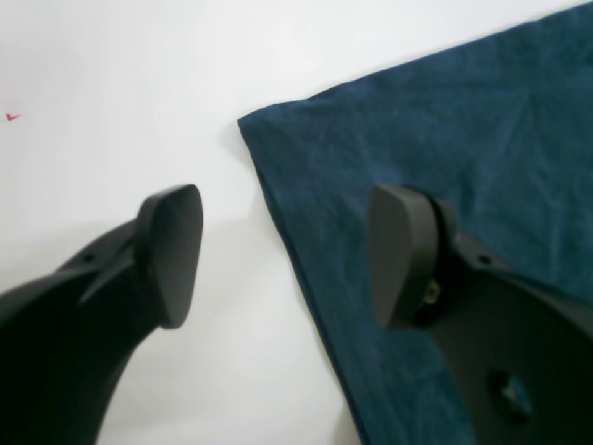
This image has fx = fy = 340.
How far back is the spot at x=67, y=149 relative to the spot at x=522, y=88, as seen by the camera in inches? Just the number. 1.3
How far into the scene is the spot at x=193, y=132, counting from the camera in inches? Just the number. 6.4
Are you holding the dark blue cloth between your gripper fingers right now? No, it isn't gripped.
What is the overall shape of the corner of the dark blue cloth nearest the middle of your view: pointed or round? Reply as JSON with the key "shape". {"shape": "pointed"}
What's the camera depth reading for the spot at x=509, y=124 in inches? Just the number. 5.6
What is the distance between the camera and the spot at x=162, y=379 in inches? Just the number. 7.0
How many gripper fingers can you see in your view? Two.
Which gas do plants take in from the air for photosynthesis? Carbon dioxide.
